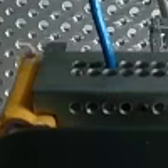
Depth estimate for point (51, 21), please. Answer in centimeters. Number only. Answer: 45.1
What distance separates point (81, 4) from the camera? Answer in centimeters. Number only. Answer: 44.2
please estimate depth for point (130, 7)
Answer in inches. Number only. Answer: 17.3
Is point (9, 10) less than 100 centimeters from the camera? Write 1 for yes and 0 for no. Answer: 1
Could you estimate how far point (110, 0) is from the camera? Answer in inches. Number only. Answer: 17.4
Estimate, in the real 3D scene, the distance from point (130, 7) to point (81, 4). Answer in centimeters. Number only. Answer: 4.3
